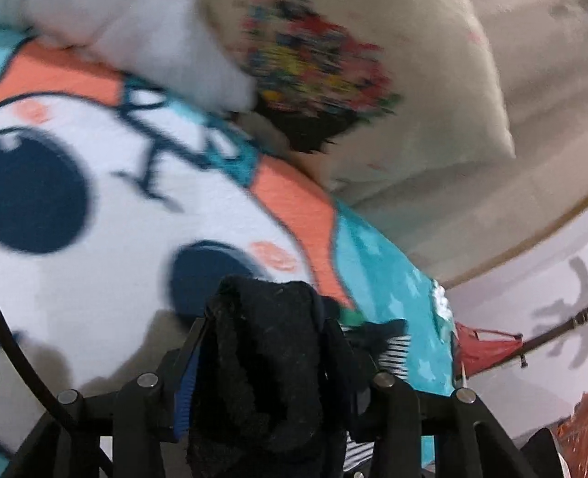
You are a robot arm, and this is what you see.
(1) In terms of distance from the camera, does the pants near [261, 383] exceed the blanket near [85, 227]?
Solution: nope
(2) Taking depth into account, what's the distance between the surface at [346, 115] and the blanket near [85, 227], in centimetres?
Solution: about 24 cm
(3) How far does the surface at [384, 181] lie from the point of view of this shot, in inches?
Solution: about 16 in
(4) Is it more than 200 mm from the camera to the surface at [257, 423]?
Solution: nope
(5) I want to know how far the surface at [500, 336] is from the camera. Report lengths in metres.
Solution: about 0.74 m
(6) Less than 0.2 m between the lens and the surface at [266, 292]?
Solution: yep
